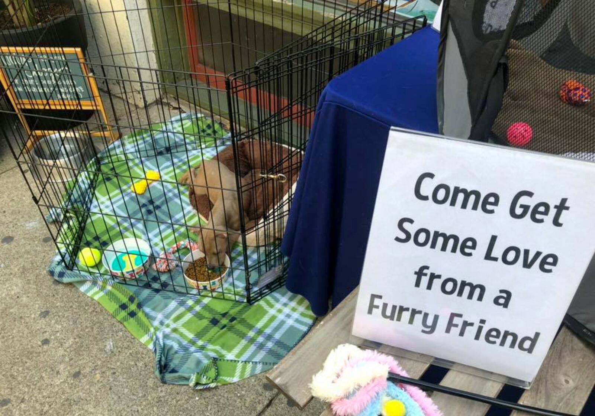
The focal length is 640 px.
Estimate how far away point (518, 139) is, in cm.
121.9
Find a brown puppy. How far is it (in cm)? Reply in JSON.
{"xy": [220, 210], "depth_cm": 207.7}
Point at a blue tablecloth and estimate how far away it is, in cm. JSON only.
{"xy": [353, 165], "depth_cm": 154.5}
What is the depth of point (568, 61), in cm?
113.6
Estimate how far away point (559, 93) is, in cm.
116.1
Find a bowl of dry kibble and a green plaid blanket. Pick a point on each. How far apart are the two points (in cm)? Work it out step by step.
Bowl of dry kibble: at (203, 272), depth ≈ 203.3 cm
Green plaid blanket: at (163, 314), depth ≈ 196.0 cm
Difference across the image ≈ 16.5 cm
Depth difference = 203.3 − 196.0 = 7.3 cm
Straight-line distance = √(difference across the image² + depth difference²) = √(16.5² + 7.3²) = 18.0 cm
